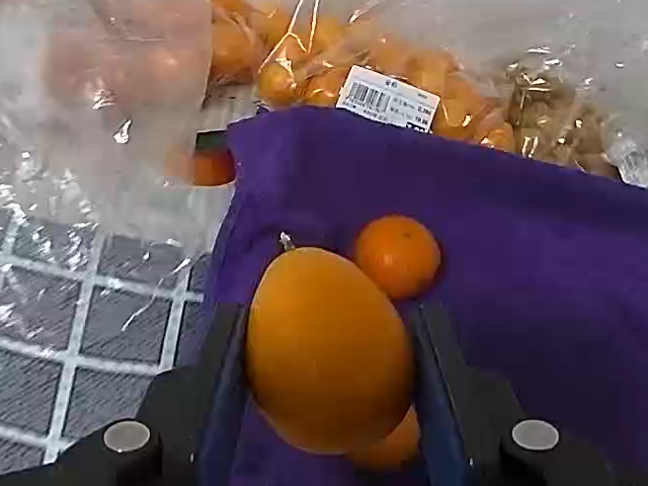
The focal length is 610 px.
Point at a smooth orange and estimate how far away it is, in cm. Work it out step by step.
Pixel: (395, 249)
Edge pixels: (368, 224), (430, 283)
Span in the image = √((430 − 368)² + (283 − 224)²) = 86 px
Real span ≈ 4.1 cm
Distance = focal length × real span ÷ span in the image = 610 × 4.1 ÷ 86 = 29.1 cm
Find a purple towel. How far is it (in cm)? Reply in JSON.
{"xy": [571, 281], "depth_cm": 32.3}
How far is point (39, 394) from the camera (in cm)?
22.0
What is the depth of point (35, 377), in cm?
22.4
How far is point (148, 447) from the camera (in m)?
0.073
